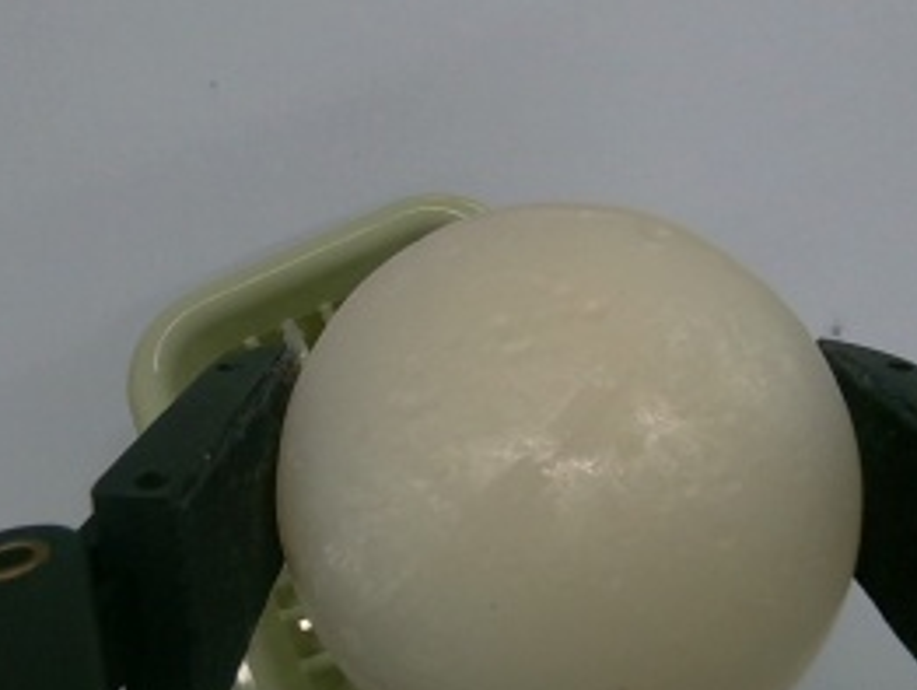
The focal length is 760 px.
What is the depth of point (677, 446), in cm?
7.3
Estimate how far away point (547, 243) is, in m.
0.083
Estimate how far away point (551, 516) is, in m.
0.070
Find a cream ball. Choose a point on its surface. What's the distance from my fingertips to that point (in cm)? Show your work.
Where the fingertips would meet: pixel (541, 397), depth ≈ 11.4 cm
Cream ball: pixel (572, 495), depth ≈ 7.1 cm
Ahead = object depth - fingertip depth = 7.1 - 11.4 = -4.3 cm
Right of the fingertips ≈ -0.1 cm
Down from the fingertips ≈ 0.6 cm
Distance = √(ahead² + right² + down²) = √((-4.3)² + (-0.1)² + 0.6²) = 4.3 cm
